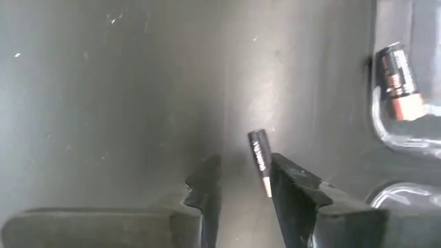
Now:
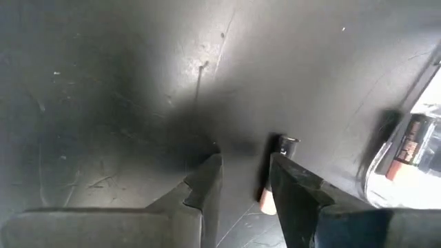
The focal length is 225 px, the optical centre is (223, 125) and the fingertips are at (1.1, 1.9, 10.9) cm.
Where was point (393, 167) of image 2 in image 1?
[395, 106]
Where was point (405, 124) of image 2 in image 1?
[375, 65]
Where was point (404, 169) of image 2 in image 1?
[406, 103]
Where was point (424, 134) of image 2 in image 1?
[395, 63]
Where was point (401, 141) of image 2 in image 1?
[383, 81]
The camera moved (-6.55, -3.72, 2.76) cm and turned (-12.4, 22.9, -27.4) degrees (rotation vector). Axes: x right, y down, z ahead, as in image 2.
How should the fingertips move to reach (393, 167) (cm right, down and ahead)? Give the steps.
Same point in image 1: (395, 106)
Lens distortion: small
With the camera's turn undone = (395, 106) rotated by (12.4, -22.9, 27.4) degrees = (286, 114)
Disparity in x = 286 − 393 = -107 px
Pixels from centre = 286 − 223 = 63 px
Depth = (focal length × move right − pixels from centre × move ahead) ÷ disparity = (225 × (-6.55) − 63 × 2.76) ÷ (-107) = (-1473.75 − 173.88) ÷ (-107) = -1647.63 ÷ (-107) = 15.4 cm
Right of the camera = (x − centre x) × depth ÷ focal length = (393 − 223) × 15.4 ÷ 225 = 11.6 cm
Down from the camera = (y − centre y) × depth ÷ focal length = (167 − 125) × 15.4 ÷ 225 = 2.9 cm
From the fingertips = (right, down, depth) − fingertips = (11.6, 2.9, 15.4) − (1.1, 1.9, 10.9) = (10.5, 1.0, 4.5) cm
Would the fingertips close on that exact spot? no
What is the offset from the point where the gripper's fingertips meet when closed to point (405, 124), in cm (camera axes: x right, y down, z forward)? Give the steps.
Same point in image 1: (375, 65)
Lens distortion: small
With the camera's turn undone = (375, 65) rotated by (12.4, -22.9, 27.4) degrees = (293, 76)
Disparity in x = 293 − 405 = -112 px
Pixels from centre = 293 − 223 = 70 px
Depth = (focal length × move right − pixels from centre × move ahead) ÷ disparity = (225 × (-6.55) − 70 × 2.76) ÷ (-112) = (-1473.75 − 193.2) ÷ (-112) = -1666.95 ÷ (-112) = 14.9 cm
Right of the camera = (x − centre x) × depth ÷ focal length = (405 − 223) × 14.9 ÷ 225 = 12.1 cm
Down from the camera = (y − centre y) × depth ÷ focal length = (124 − 125) × 14.9 ÷ 225 = -0.1 cm
From the fingertips = (right, down, depth) − fingertips = (12.1, -0.1, 14.9) − (1.1, 1.9, 10.9) = (11.0, -2.0, 4.0) cm
Would the fingertips close on that exact spot? no
